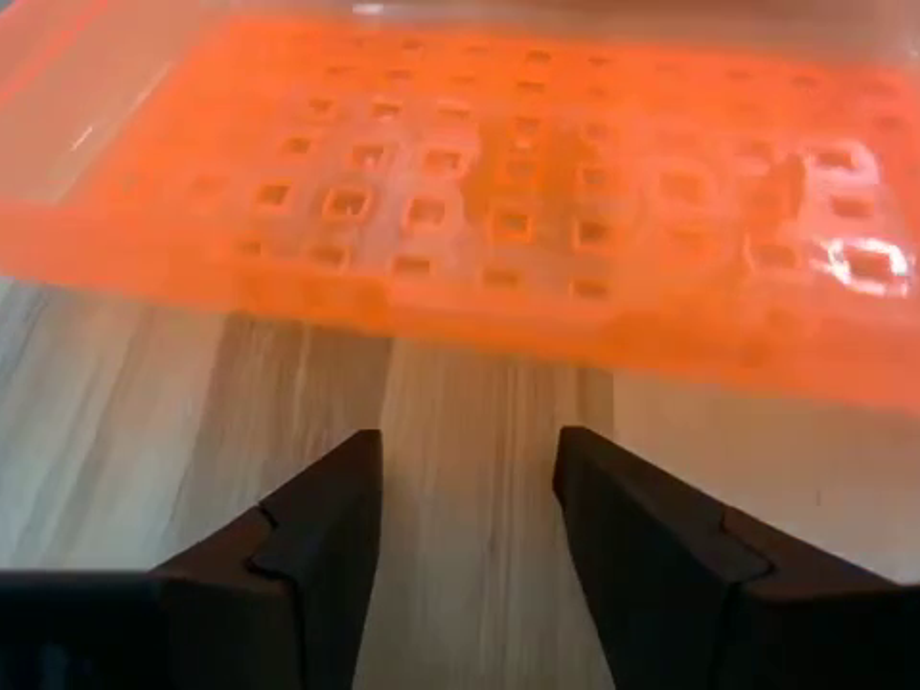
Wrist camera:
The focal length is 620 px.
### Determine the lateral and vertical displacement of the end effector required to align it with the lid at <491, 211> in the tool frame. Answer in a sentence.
Getting the TCP in line with the lid at <491, 211> takes 0.006 metres right and 0.037 metres up.

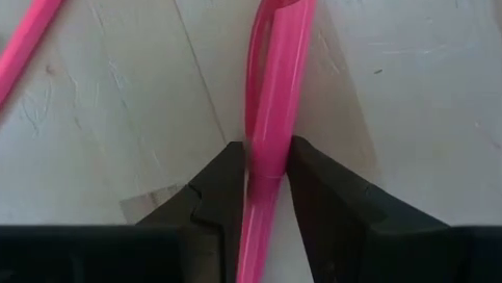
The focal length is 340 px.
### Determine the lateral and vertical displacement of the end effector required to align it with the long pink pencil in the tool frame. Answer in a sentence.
Getting the TCP in line with the long pink pencil takes 0.075 metres left and 0.031 metres up.

